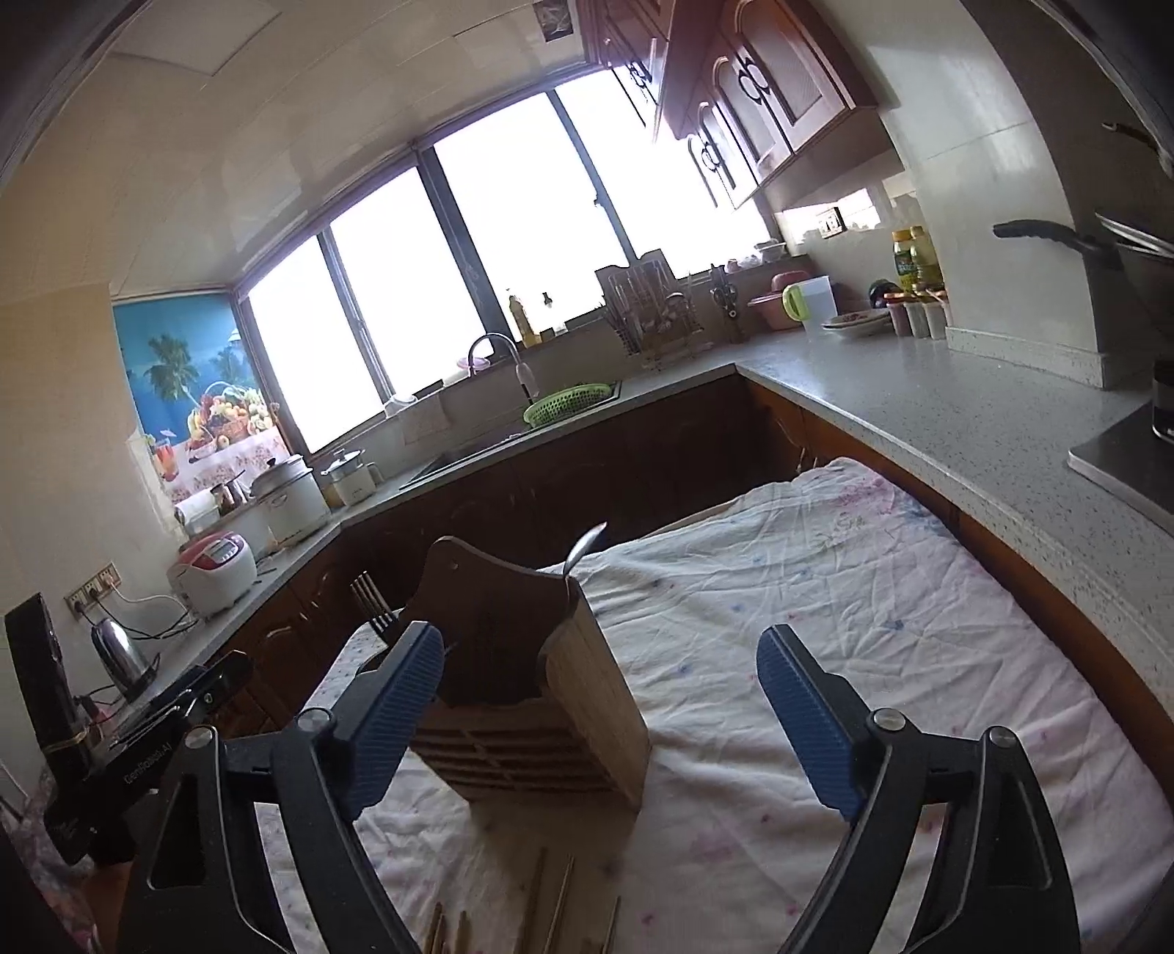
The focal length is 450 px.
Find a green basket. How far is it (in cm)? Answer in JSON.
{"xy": [560, 405], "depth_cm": 136.1}
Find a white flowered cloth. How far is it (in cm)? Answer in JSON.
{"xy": [727, 849], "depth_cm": 18.8}
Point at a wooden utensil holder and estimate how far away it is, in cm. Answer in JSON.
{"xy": [536, 713], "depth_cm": 20.5}
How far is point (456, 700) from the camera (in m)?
0.22
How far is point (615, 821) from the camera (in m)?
0.23
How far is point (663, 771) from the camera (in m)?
0.26
